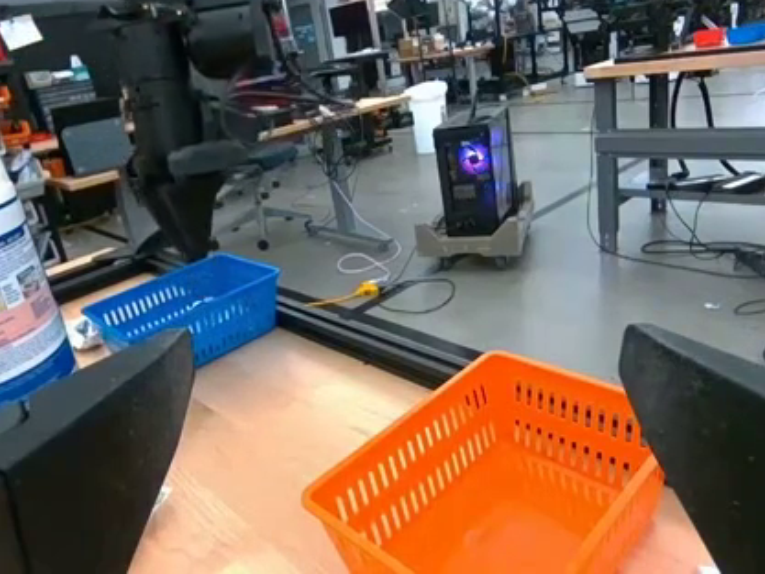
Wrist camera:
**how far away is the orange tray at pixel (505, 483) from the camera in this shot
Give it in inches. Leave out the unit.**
13.0

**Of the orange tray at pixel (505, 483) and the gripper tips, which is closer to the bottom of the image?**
the orange tray at pixel (505, 483)

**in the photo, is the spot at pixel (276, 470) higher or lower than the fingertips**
lower

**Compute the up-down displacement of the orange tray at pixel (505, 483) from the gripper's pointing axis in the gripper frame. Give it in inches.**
down by 7.3

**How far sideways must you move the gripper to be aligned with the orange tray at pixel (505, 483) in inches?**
right by 3.0

